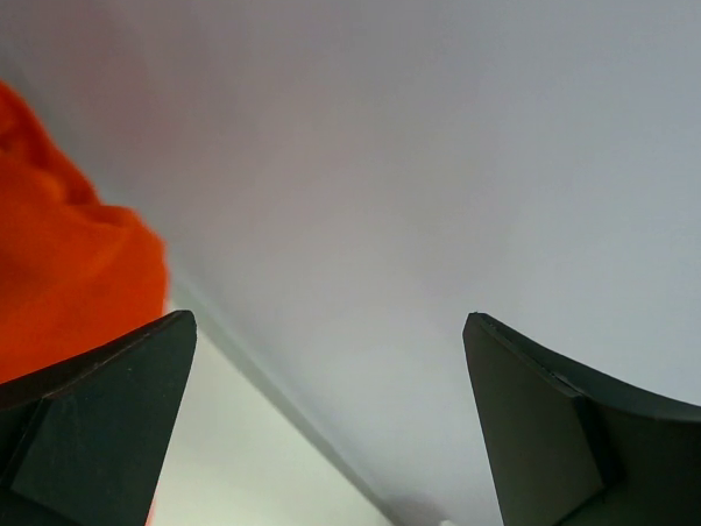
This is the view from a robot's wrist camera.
From the camera's viewpoint, is pixel 182,488 closer in than pixel 55,462? Yes or no? Answer: no
please estimate depth for pixel 631,62 Answer: 0.261 m
Where along the depth axis is pixel 212,54, counting from the camera? Answer: 0.273 m
